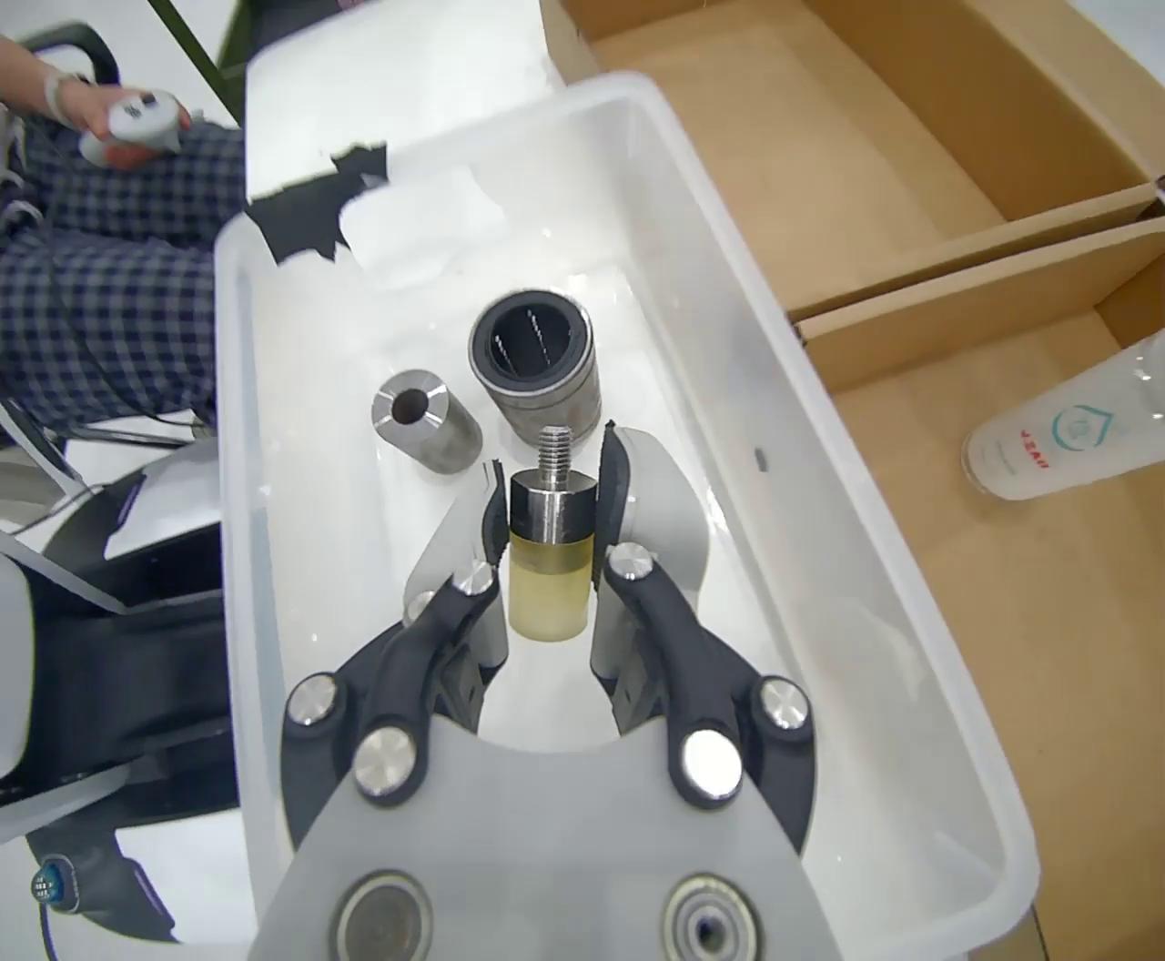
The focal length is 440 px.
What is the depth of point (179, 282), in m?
0.393
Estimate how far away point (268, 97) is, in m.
0.369
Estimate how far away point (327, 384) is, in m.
0.260
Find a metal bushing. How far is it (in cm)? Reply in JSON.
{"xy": [531, 345], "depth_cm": 20.6}
